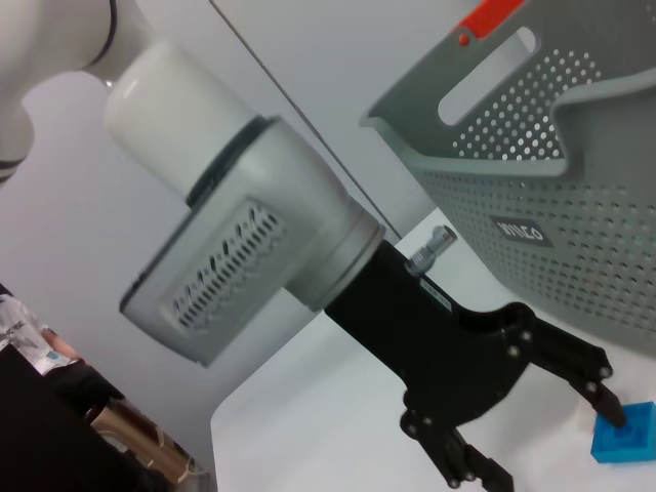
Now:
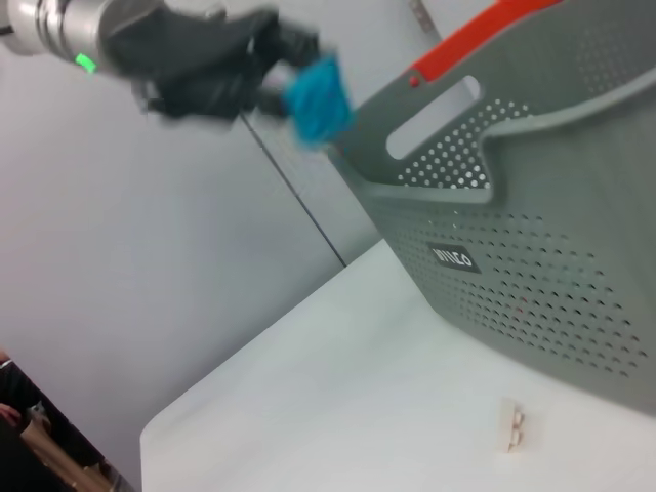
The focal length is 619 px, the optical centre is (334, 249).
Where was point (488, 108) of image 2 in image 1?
[546, 60]
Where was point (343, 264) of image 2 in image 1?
[398, 236]
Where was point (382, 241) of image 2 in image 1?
[437, 210]
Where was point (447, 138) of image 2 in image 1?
[503, 97]
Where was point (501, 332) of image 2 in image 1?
[577, 306]
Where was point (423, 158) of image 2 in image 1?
[479, 121]
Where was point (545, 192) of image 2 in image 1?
[629, 160]
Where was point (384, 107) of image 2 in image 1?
[433, 71]
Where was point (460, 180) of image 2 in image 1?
[520, 141]
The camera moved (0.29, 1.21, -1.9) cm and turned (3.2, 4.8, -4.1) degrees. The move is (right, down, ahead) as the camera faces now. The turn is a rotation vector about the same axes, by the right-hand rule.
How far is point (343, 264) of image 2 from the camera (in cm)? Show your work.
Match in image 1: (398, 236)
Lens distortion: small
With the camera's turn undone = (398, 236) rotated by (-3.2, -4.8, 4.1) degrees = (345, 273)
Shift in y = 273 − 264 = 9 px, too small to triangulate
Depth ≈ 84.3 cm
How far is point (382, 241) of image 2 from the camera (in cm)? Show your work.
Match in image 1: (437, 210)
Lens distortion: small
With the camera's turn undone = (437, 210) rotated by (-3.2, -4.8, 4.1) degrees = (385, 250)
Shift in y = 250 − 241 = 9 px, too small to triangulate
Depth ≈ 80.2 cm
